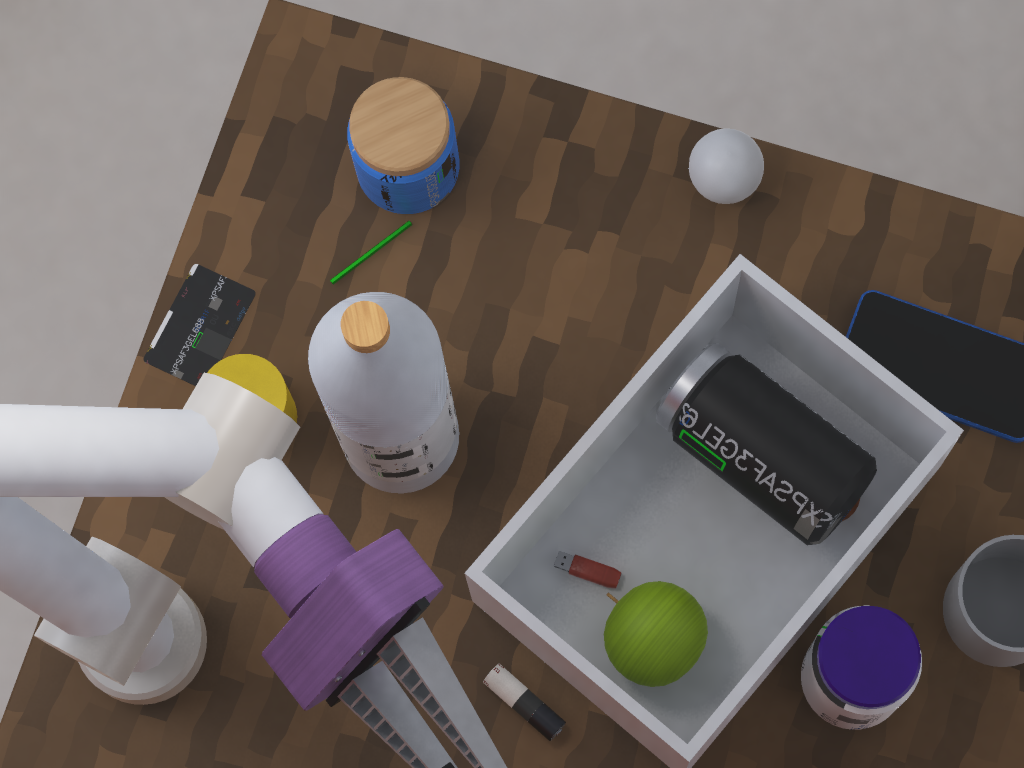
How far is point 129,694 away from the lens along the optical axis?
5.824ft

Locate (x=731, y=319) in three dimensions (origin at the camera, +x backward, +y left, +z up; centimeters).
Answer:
(-186.3, -16.5, 4.9)

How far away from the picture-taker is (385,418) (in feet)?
5.298

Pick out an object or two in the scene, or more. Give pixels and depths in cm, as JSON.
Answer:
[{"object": "USB stick", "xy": [588, 569], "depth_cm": 181.0}, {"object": "jar", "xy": [766, 443], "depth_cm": 172.0}]

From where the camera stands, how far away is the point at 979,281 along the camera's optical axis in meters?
1.868

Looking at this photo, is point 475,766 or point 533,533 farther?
point 533,533

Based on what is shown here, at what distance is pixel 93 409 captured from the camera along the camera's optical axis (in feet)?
4.831

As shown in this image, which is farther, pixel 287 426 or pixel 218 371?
pixel 218 371

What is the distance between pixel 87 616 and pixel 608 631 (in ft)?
1.230

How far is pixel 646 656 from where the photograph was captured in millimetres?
1734

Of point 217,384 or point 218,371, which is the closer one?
point 217,384

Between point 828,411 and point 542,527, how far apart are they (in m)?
0.234

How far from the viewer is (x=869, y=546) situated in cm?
173.1

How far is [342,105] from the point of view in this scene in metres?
1.918

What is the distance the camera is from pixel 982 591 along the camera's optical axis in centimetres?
180.6

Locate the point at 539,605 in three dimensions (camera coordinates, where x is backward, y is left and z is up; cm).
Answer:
(-181.4, -2.0, -16.3)

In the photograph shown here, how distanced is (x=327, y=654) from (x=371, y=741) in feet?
1.012

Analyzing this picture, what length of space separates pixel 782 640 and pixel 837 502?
0.341ft
